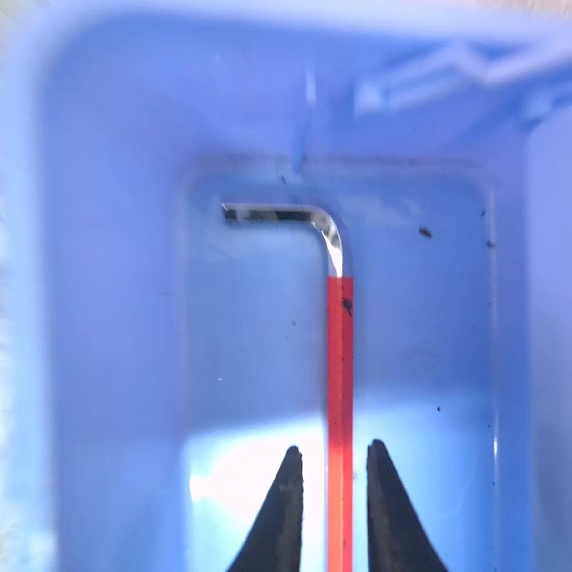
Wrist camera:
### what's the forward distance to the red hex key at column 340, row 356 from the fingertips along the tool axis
~1.7 inches.

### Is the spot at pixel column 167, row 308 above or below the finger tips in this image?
Above.

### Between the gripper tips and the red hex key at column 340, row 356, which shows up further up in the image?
The red hex key at column 340, row 356.

